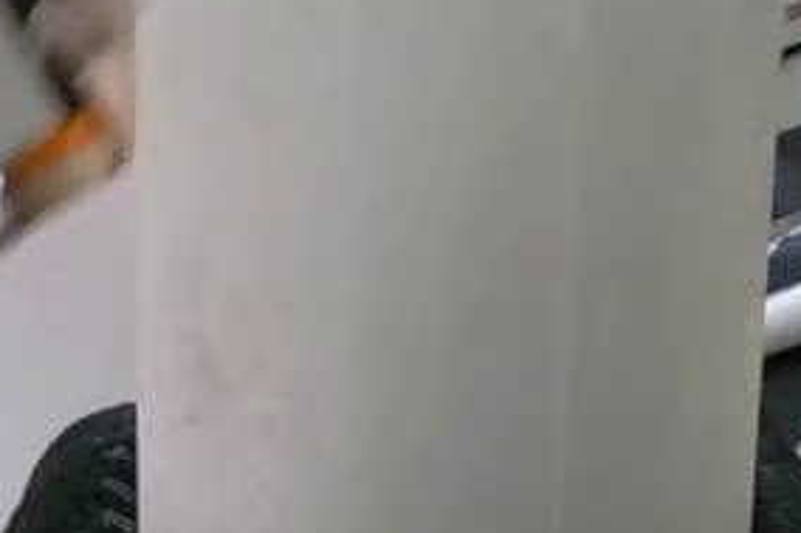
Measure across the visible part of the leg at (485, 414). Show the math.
True span: about 3.3 cm
Endpoints: (139, 414), (754, 414)
Span in pixels = 754 - 139 = 615 px
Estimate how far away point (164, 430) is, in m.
0.061
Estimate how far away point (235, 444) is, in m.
0.058
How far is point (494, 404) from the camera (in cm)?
5.5
